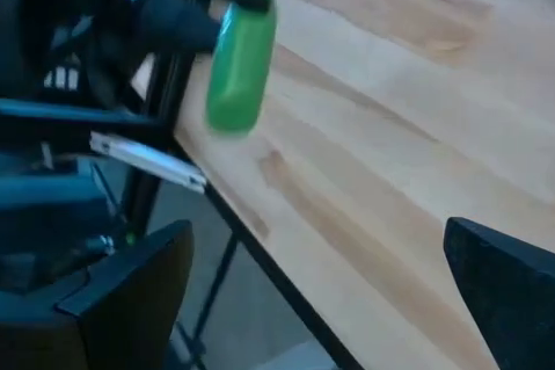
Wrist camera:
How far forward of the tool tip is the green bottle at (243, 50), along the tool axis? 9.3 centimetres.
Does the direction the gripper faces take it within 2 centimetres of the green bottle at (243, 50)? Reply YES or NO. NO.
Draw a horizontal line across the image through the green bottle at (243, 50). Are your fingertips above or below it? Below.
